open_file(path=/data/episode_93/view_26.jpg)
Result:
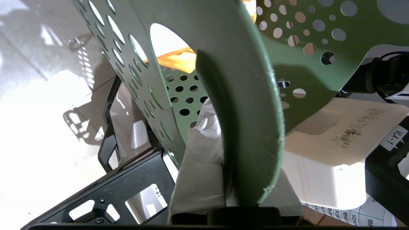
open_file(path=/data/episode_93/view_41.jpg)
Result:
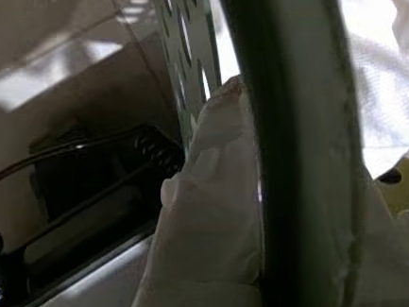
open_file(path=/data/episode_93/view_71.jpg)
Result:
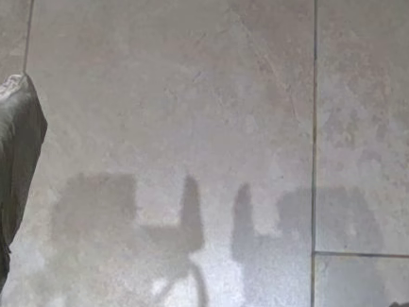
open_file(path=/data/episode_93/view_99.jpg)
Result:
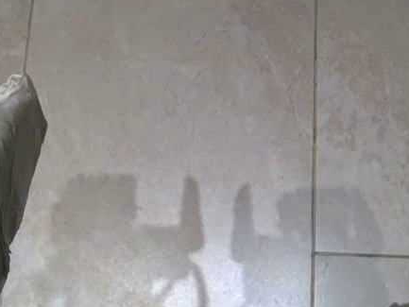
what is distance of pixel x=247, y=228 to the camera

26.1 inches

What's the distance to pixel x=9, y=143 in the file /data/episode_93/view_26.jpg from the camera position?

24.2 inches

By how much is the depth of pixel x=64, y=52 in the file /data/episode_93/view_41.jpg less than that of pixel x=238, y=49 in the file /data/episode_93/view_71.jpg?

3.7 inches

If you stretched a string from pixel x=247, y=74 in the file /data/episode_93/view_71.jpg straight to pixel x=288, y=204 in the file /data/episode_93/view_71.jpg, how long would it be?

6.1 inches

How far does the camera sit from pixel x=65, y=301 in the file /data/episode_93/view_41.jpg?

15.4 inches

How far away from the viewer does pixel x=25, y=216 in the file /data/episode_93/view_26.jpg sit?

26.4 inches

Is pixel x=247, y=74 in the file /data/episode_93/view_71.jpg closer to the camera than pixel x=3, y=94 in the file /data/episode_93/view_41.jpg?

nope

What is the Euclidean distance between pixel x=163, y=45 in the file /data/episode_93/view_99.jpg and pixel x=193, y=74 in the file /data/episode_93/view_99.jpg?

1.9 inches

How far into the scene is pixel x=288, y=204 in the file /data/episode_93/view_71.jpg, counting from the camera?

26.3 inches

